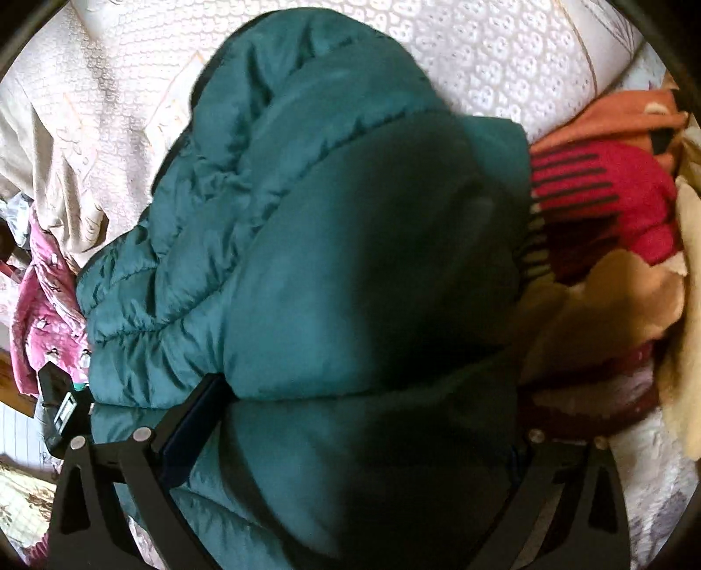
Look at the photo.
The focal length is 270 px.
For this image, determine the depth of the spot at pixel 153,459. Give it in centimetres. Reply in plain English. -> I'd say 5.8 cm.
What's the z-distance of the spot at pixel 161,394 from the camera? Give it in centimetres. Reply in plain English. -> Its depth is about 12.6 cm.
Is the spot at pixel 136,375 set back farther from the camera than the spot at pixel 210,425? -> yes
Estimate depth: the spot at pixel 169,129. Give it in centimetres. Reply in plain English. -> Somewhere near 19.0 cm.
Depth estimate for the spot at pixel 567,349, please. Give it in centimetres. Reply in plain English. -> 8.2 cm, roughly.
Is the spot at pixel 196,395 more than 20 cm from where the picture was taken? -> no
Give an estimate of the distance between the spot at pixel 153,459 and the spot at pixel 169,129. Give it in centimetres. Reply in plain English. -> ~28.2 cm
